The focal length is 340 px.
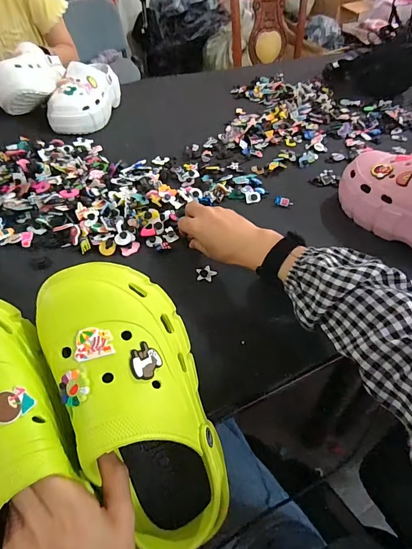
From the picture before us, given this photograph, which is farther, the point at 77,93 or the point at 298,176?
the point at 77,93

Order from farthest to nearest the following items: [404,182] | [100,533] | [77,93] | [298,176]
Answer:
[77,93]
[298,176]
[404,182]
[100,533]

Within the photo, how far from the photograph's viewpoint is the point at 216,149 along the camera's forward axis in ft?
2.38

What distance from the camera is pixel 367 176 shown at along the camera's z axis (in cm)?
52.9

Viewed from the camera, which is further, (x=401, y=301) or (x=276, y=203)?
(x=276, y=203)

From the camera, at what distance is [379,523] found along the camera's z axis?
591 mm

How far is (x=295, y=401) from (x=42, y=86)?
0.85 metres

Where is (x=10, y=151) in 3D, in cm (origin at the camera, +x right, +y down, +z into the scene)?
(-39.0, -24.6, 68.0)

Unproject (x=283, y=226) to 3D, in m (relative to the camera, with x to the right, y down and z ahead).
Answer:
(0.130, -0.081, 0.576)

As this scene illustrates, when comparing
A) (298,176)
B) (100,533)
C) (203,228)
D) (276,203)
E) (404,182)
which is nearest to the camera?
(100,533)

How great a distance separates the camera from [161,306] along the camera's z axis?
0.30m

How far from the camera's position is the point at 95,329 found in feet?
0.87

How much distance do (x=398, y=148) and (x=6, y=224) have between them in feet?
2.53

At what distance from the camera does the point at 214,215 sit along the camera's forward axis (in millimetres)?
437

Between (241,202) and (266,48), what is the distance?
151.6 centimetres

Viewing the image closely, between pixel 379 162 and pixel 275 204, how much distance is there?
17.1 centimetres

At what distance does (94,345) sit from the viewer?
26.1cm

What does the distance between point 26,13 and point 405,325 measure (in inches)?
43.92

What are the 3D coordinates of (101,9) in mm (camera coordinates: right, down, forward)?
(-639, -1620, 2085)

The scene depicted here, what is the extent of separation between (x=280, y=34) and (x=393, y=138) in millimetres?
1290

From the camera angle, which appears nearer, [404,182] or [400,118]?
[404,182]

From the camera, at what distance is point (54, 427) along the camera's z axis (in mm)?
252

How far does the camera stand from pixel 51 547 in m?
0.22
